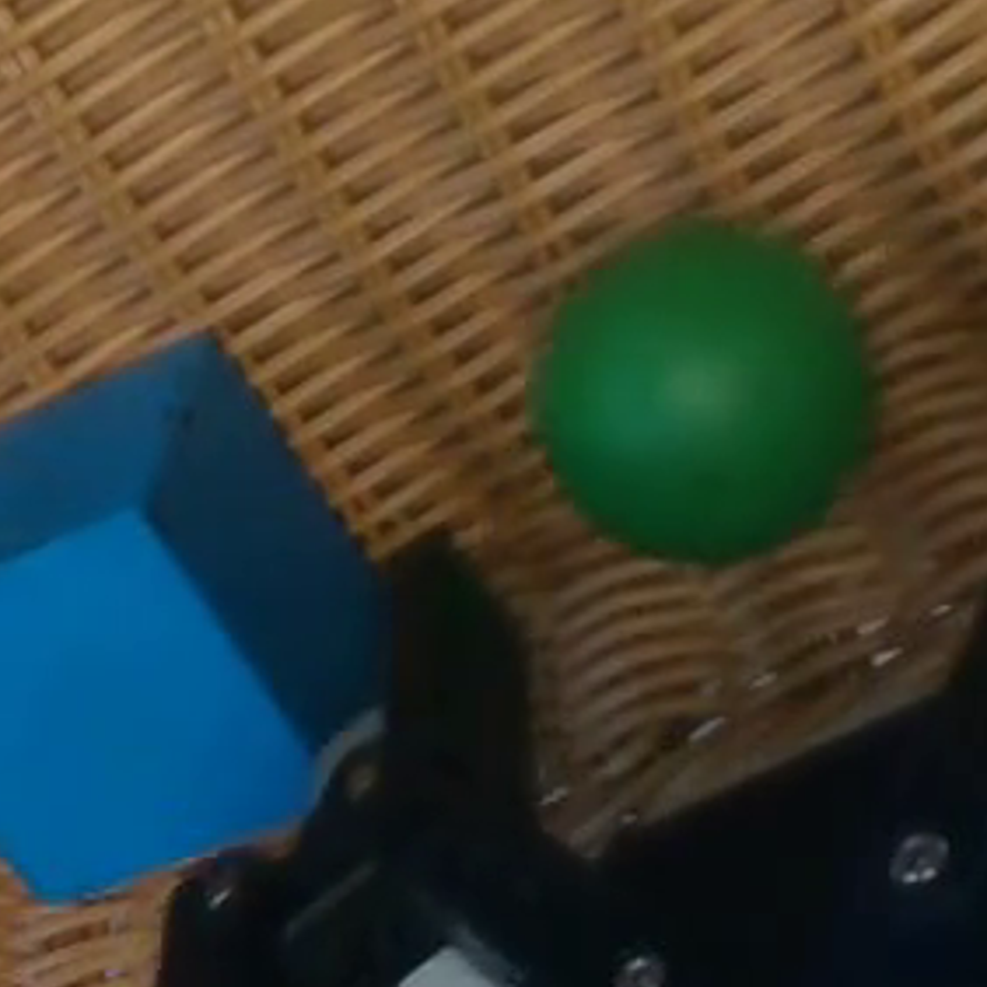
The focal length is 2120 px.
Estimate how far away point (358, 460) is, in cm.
31.0
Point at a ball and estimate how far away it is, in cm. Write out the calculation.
Location: (701, 390)
Edge pixels: (563, 491), (849, 301)
Apparent span = √((849 − 563)² + (491 − 301)²) = 343 px
Actual span ≈ 4.4 cm
Distance from the camera = focal length × actual span ÷ apparent span = 2120 × 4.4 ÷ 343 = 27.2 cm
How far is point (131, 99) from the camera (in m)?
0.284
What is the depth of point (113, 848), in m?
0.289
